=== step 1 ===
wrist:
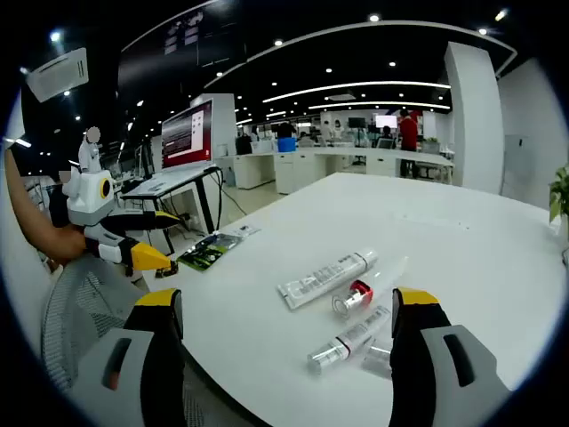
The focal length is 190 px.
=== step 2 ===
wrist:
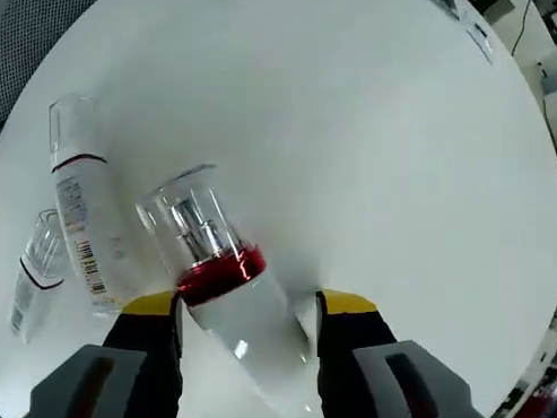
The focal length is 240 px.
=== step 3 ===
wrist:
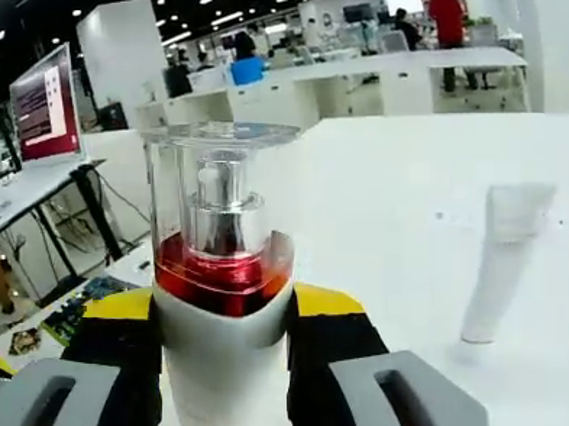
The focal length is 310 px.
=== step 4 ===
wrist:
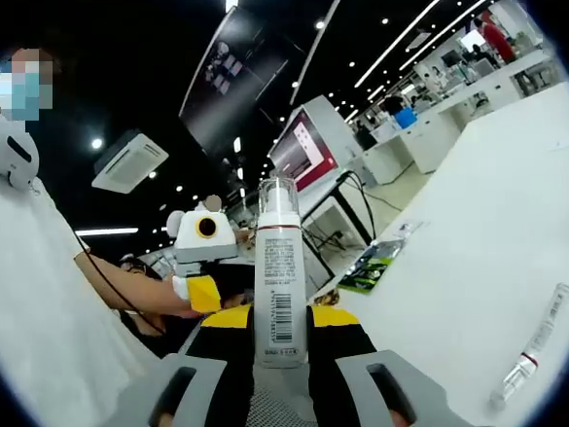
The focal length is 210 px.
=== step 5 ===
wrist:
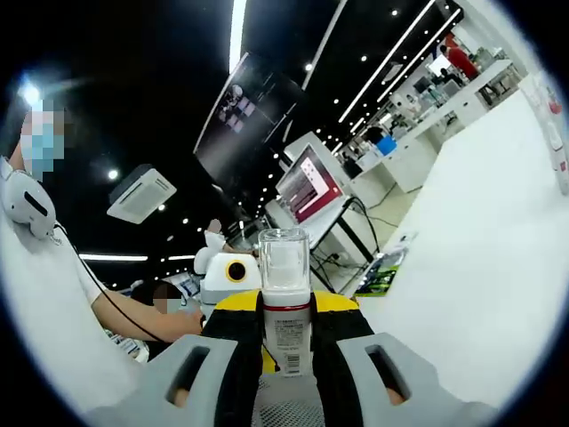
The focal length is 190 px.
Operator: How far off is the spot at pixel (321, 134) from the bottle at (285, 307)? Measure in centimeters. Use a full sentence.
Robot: The distance separating the bottle at (285, 307) and the spot at pixel (321, 134) is roughly 579.2 centimetres.
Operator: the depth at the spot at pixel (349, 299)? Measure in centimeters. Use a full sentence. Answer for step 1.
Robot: The spot at pixel (349, 299) has a depth from the camera of 23.6 centimetres.
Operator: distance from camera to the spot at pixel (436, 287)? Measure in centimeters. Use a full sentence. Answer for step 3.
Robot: The spot at pixel (436, 287) appears at a camera distance of 34.6 centimetres.
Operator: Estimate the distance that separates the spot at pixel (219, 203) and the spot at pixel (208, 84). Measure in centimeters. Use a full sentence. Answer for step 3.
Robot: Going straight from the spot at pixel (219, 203) to the spot at pixel (208, 84) covers 351.1 centimetres.
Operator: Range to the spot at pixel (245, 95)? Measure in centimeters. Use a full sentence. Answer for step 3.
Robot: The image puts the spot at pixel (245, 95) at a depth of 276.1 centimetres.
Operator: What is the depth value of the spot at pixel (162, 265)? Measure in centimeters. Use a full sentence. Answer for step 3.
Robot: The camera sees the spot at pixel (162, 265) at a depth of 8.8 centimetres.
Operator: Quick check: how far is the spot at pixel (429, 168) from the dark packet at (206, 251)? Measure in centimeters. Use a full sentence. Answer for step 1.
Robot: Measured point to point, the spot at pixel (429, 168) and the dark packet at (206, 251) are 396.2 centimetres apart.
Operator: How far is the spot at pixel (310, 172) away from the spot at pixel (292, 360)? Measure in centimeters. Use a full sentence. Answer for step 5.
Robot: distance from the spot at pixel (310, 172) to the spot at pixel (292, 360) is roughly 66.0 centimetres
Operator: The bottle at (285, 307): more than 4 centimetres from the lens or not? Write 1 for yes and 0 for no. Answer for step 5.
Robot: 1
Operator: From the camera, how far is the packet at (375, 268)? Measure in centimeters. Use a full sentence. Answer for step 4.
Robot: The camera sees the packet at (375, 268) at a depth of 38.8 centimetres.
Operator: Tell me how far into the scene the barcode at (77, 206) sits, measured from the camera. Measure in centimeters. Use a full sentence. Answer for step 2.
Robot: The barcode at (77, 206) sits 8.7 centimetres from the camera.
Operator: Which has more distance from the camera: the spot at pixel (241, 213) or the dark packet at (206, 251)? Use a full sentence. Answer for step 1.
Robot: Of the dark packet at (206, 251) and the spot at pixel (241, 213), the one sitting further away is the spot at pixel (241, 213).
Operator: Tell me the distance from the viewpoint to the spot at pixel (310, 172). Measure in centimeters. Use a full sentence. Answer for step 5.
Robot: The z-distance from the camera to the spot at pixel (310, 172) is 70.6 centimetres.
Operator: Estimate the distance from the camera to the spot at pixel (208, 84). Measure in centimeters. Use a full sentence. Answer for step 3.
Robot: The camera sees the spot at pixel (208, 84) at a depth of 317.1 centimetres.
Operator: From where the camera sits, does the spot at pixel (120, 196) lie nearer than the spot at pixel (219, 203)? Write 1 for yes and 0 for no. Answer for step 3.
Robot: 0
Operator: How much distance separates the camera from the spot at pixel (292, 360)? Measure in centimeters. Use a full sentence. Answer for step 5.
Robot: The depth of the spot at pixel (292, 360) is 10.1 centimetres.
